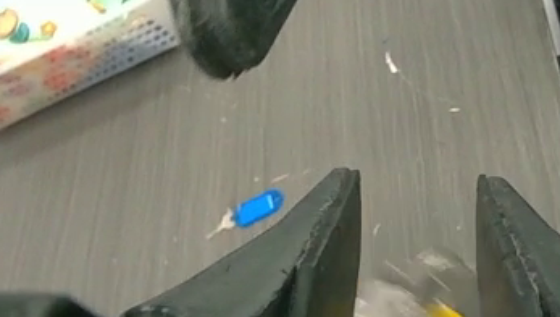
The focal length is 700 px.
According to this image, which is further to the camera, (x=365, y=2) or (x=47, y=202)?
(x=47, y=202)

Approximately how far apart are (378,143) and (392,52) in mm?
100

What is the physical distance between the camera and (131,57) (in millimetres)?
802

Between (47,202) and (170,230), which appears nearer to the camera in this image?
(170,230)

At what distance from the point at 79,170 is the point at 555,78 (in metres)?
0.496

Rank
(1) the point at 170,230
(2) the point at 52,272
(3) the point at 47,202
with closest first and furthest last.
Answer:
(1) the point at 170,230 → (2) the point at 52,272 → (3) the point at 47,202

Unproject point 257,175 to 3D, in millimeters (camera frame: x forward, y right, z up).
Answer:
(671, -18, -15)

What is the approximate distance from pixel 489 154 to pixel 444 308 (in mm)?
132

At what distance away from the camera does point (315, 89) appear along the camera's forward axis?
0.687 meters

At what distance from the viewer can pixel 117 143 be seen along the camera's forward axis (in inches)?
30.74

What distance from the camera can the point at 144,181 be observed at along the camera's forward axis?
2.409ft

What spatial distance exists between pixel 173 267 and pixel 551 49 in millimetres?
389

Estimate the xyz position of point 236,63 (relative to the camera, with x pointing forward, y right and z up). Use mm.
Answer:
(140, -8, 19)

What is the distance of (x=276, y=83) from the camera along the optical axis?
0.716m

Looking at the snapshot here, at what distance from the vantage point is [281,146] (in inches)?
26.49

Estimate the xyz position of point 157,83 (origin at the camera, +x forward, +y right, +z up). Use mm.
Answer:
(798, -128, 83)

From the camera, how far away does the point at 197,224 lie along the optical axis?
2.218ft

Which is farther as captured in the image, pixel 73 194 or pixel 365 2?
pixel 73 194

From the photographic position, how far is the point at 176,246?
0.675 meters

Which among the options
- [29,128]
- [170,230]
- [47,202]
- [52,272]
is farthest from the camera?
[29,128]

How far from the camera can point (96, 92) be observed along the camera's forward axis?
32.91 inches

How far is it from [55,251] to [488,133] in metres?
0.437

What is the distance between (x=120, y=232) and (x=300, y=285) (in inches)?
25.48
